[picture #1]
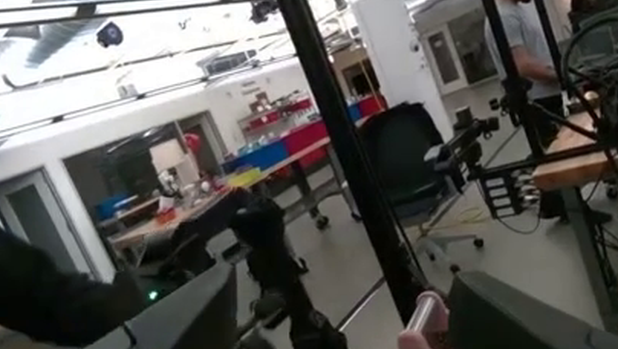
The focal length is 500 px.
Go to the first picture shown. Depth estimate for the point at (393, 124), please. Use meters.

3.57 m

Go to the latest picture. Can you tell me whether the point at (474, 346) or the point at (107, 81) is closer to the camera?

the point at (474, 346)

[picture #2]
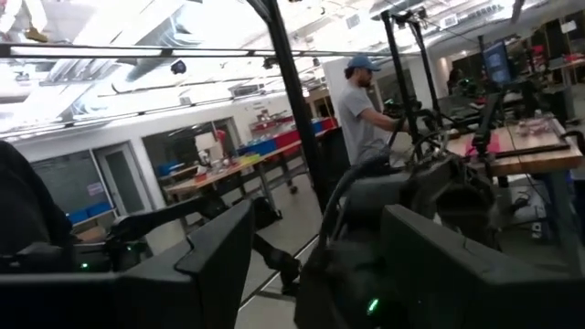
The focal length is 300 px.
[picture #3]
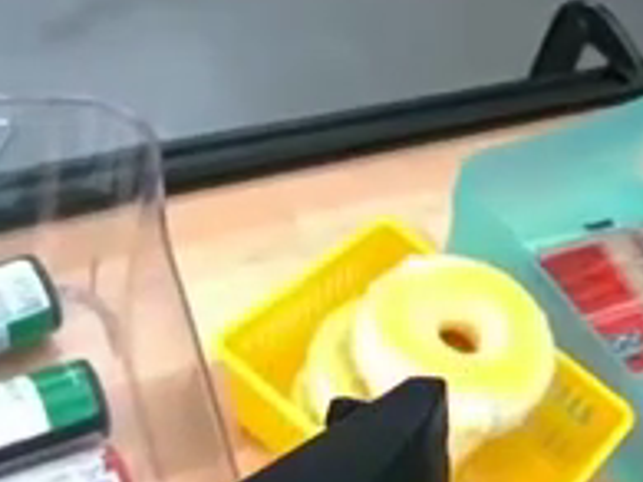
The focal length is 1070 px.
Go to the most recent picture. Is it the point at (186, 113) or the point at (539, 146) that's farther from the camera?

the point at (186, 113)

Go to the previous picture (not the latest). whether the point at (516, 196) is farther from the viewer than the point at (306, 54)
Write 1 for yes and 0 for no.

0

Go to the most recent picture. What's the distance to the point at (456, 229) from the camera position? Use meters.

0.55 m

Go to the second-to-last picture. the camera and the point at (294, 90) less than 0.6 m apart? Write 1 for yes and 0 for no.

0

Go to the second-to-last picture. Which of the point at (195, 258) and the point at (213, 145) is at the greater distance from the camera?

the point at (213, 145)

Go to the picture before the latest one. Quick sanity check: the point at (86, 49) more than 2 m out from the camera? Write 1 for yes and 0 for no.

1

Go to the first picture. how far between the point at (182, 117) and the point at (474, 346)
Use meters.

5.20 m

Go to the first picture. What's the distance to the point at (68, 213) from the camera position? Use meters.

4.74 m

